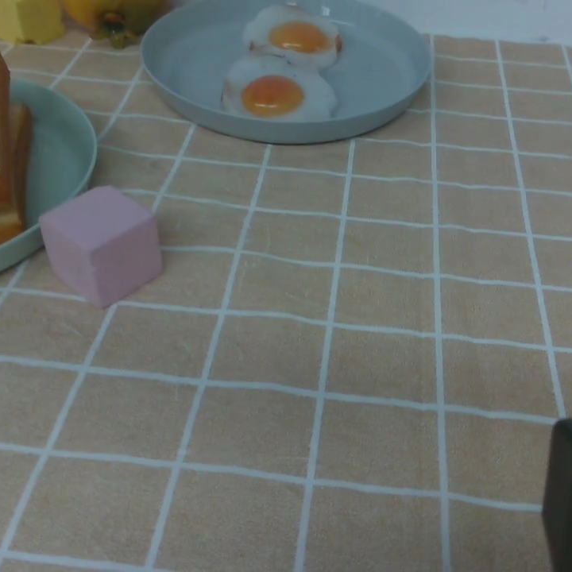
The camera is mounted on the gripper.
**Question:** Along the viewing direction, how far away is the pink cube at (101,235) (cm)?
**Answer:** 30.0 centimeters

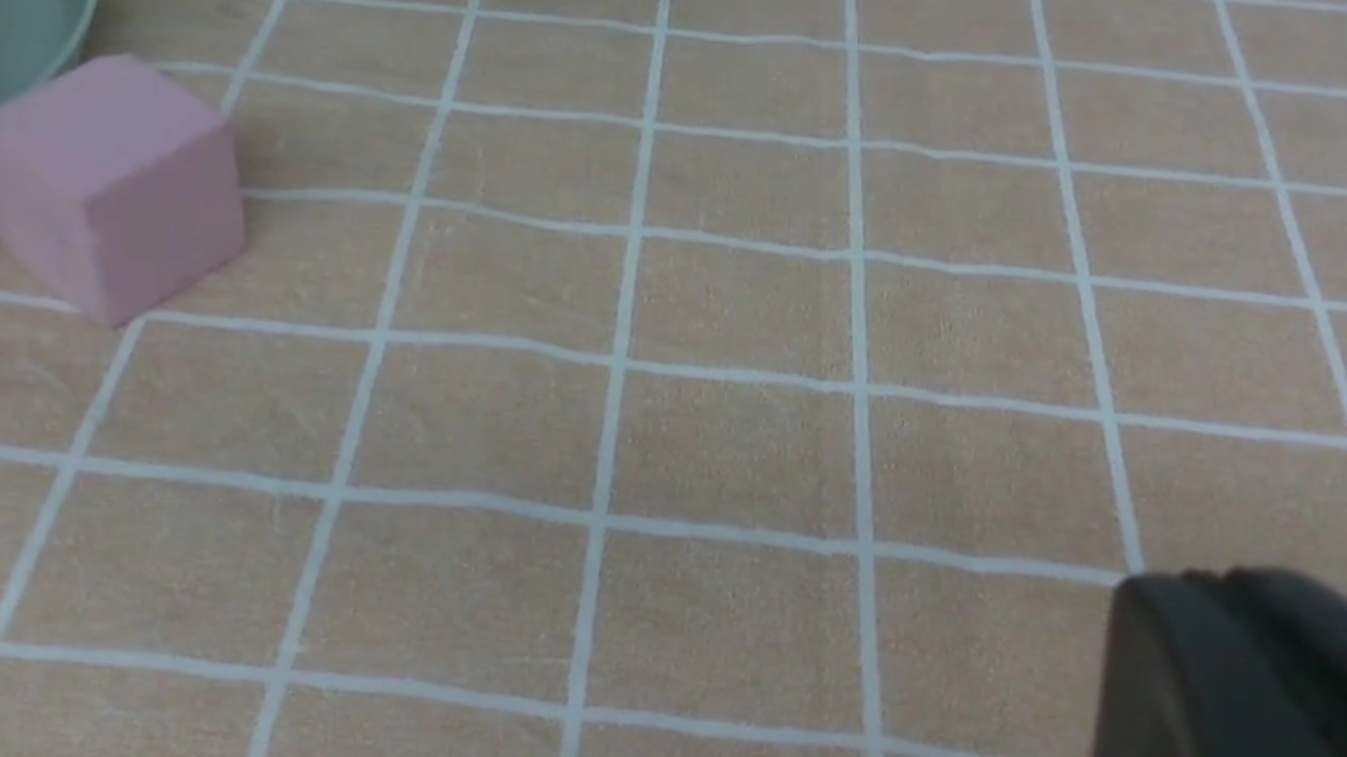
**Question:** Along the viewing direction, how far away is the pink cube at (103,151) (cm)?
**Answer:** 30.3 centimeters

